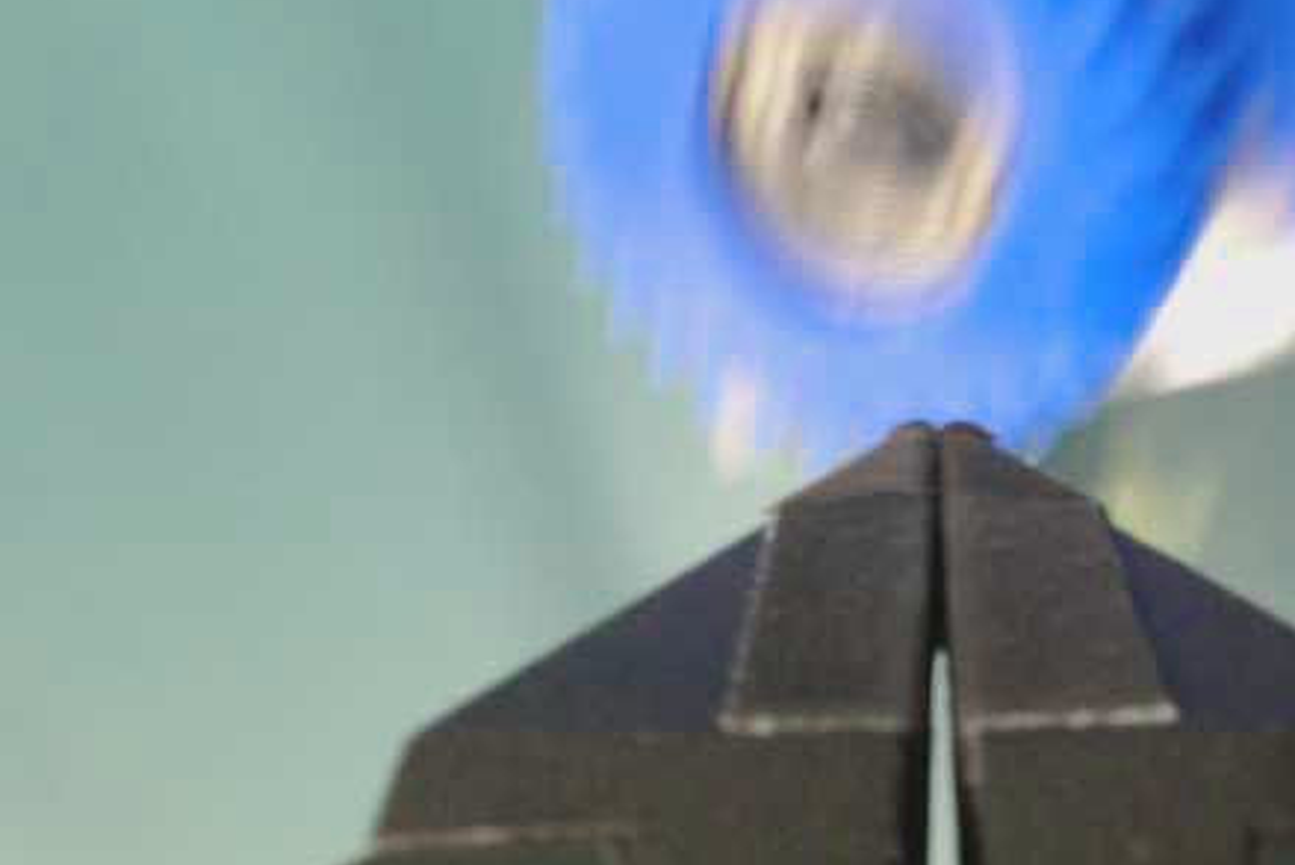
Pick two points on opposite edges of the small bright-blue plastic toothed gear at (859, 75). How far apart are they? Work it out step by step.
Real span ≈ 6.3 cm
Edges: (547, 75), (1240, 75)
Span in the image = 1240 − 547 = 693 px
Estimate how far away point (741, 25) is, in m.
0.168
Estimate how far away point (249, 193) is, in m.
0.265
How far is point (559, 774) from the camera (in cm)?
8.6
